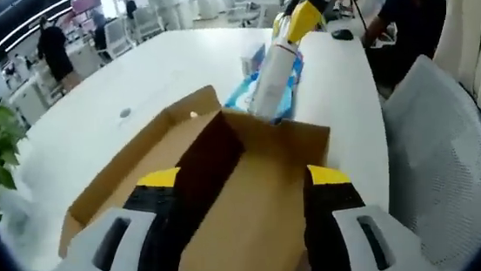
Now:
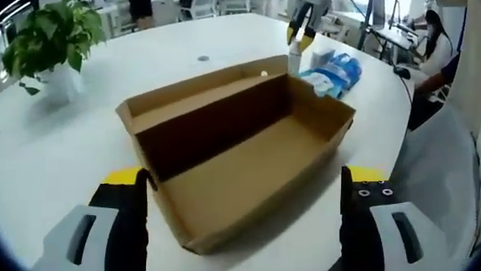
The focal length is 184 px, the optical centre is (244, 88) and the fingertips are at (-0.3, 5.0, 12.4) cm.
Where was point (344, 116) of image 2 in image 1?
[317, 136]
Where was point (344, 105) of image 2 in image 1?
[315, 127]
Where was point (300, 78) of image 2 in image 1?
[240, 111]
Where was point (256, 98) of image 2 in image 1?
[202, 151]
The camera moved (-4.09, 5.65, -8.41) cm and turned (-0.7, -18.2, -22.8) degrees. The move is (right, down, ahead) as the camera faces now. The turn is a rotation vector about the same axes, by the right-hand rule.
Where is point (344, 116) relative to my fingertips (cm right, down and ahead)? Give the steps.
In image 1: (317, 136)
Lens distortion: significant, but it mostly cancels in the depth
Corrected for the turn = (317, 136) rotated by (0.7, 18.2, 22.8) degrees = (364, 184)
Parallax in y = 184 − 116 = 68 px
Pixels from centre = 184 − 88 = 96 px
Depth = (focal length × move down − pixels from centre × move ahead) ÷ parallax = (184 × 5.65 − 96 × (-8.41)) ÷ 68 = (1039.6 − (-807.36)) ÷ 68 = 1846.96 ÷ 68 = 27.2 cm
Right of the camera ≈ 16.7 cm
Down from the camera ≈ 4.7 cm
Offset = (right, down, depth) − fingertips = (16.7, 4.7, 27.2) − (-0.3, 5.0, 12.4) = (17.0, -0.3, 14.8) cm
Would closing now pinch that exact spot? no
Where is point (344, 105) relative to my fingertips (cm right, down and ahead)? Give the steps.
In image 1: (315, 127)
Lens distortion: significant, but it mostly cancels in the depth
Corrected for the turn = (315, 127) rotated by (0.7, 18.2, 22.8) degrees = (366, 173)
Parallax in y = 173 − 105 = 68 px
Pixels from centre = 173 − 88 = 85 px
Depth = (focal length × move down − pixels from centre × move ahead) ÷ parallax = (184 × 5.65 − 85 × (-8.41)) ÷ 68 = (1039.6 − (-714.85)) ÷ 68 = 1754.45 ÷ 68 = 25.8 cm
Right of the camera ≈ 15.7 cm
Down from the camera ≈ 2.8 cm
Offset = (right, down, depth) − fingertips = (15.7, 2.8, 25.8) − (-0.3, 5.0, 12.4) = (16.0, -2.2, 13.4) cm
Would closing now pinch that exact spot? no
